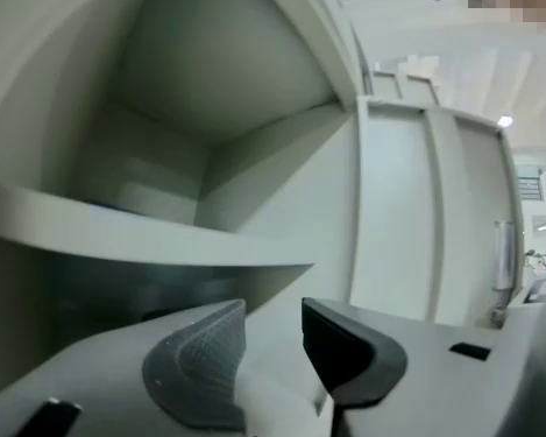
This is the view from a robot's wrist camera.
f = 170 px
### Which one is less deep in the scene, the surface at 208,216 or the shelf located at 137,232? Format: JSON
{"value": "shelf located at 137,232"}

